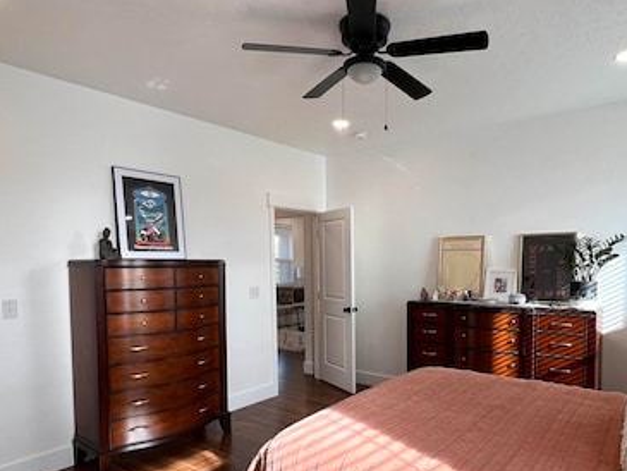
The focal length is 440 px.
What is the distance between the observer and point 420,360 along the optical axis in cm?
410

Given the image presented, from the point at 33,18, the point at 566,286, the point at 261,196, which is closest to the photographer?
the point at 33,18

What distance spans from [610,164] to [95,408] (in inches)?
173

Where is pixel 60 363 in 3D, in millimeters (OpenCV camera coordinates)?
(-1764, 933, 3223)

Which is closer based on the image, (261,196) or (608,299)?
(608,299)

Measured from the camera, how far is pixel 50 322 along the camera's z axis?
321 centimetres

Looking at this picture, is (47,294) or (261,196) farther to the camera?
(261,196)

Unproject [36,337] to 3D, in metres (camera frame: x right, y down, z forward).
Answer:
(-1.86, 0.72, 3.14)

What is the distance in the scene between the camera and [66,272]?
332cm

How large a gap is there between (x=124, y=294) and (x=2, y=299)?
2.47ft

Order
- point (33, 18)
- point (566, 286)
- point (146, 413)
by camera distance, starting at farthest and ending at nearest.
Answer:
1. point (566, 286)
2. point (146, 413)
3. point (33, 18)

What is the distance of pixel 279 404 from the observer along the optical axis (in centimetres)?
430

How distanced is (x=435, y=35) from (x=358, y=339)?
3532 millimetres

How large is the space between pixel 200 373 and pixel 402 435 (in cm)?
219

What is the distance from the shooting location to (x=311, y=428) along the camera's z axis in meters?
1.71

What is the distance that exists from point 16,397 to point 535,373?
3842mm

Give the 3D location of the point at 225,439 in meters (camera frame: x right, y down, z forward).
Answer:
(-0.70, 1.68, 3.51)

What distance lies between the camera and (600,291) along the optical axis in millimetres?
3562

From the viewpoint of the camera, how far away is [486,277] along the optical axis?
13.7 ft

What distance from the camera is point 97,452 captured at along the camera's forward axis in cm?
291

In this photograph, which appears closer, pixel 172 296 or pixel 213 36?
pixel 213 36

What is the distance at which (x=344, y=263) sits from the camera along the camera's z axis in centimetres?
470

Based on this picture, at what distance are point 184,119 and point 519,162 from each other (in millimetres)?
3072
